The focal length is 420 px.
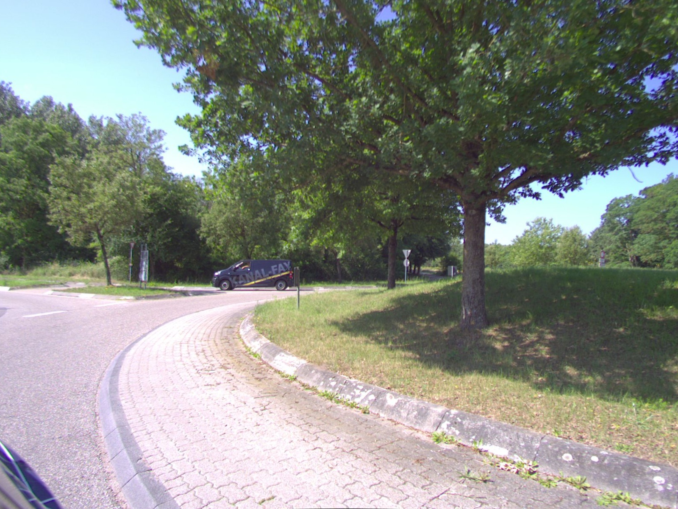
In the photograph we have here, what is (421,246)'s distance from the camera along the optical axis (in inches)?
2308

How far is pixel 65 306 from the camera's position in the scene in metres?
15.7

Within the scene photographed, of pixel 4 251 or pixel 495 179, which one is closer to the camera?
pixel 495 179

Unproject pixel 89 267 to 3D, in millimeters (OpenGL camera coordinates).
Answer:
(-21775, -1065, -37439)

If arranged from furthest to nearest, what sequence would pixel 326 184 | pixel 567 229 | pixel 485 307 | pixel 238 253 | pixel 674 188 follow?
pixel 674 188 > pixel 567 229 > pixel 238 253 > pixel 326 184 > pixel 485 307

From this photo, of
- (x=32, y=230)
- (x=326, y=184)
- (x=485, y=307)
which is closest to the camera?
(x=485, y=307)

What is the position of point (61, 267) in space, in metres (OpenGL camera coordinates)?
(-24.25, -1.10, -37.54)

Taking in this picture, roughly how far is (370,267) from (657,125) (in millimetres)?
34368

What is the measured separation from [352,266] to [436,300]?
2880 centimetres

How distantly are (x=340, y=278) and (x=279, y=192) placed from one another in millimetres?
24908

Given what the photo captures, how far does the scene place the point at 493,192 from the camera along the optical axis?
6134 mm

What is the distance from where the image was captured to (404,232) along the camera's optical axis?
52.3 feet

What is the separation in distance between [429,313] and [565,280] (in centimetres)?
323

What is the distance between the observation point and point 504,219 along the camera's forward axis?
44.7ft

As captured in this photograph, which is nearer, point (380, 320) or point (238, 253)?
point (380, 320)

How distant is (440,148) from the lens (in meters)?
4.67

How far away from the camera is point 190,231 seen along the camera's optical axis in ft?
112

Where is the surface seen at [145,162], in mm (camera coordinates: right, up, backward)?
(-14833, 6882, -32888)

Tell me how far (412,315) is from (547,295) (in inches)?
103

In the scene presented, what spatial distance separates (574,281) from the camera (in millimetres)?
8937

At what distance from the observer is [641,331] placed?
5557mm

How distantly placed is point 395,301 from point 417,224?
5.75 meters

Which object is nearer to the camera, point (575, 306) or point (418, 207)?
point (575, 306)
